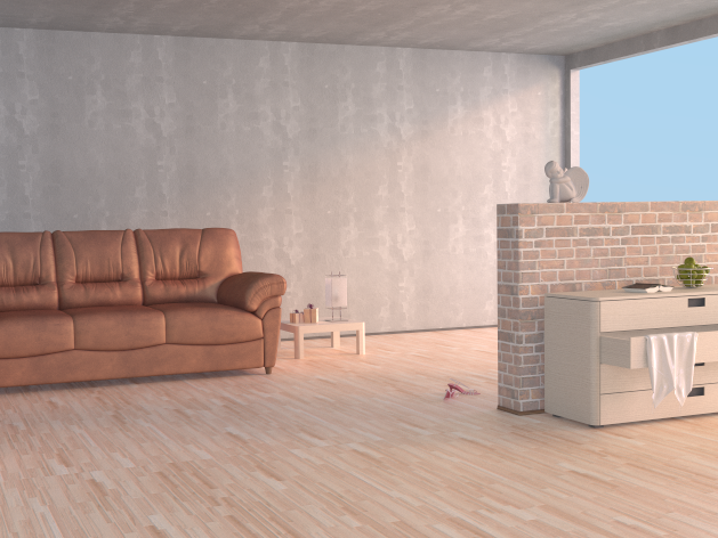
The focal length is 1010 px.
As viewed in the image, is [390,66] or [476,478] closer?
[476,478]

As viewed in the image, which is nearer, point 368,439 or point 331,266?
point 368,439

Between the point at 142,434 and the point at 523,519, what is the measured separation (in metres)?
2.09

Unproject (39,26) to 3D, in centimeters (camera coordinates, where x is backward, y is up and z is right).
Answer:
(-745, 179, -237)

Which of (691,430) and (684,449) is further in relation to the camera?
(691,430)

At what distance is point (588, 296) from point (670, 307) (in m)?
0.43

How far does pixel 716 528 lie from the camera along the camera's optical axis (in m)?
3.20

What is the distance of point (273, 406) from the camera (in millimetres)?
5410

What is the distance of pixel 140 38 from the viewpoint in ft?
25.8

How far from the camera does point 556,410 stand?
16.3ft

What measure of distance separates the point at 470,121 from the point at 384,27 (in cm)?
156

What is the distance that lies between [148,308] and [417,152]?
330 centimetres

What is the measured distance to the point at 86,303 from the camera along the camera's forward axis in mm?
6614

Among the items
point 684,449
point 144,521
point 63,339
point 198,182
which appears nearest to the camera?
point 144,521

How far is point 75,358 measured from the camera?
603 cm

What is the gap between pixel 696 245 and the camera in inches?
216

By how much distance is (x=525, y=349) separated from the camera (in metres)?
5.07

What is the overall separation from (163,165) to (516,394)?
157 inches

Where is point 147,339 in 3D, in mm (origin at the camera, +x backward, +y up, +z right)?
(-6190, -433, -1303)

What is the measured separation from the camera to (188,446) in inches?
175

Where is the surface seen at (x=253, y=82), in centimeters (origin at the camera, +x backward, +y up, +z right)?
(-825, 152, -86)

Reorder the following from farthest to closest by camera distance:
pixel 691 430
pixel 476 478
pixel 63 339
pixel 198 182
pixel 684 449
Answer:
pixel 198 182, pixel 63 339, pixel 691 430, pixel 684 449, pixel 476 478

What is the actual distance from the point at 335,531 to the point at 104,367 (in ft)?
10.7
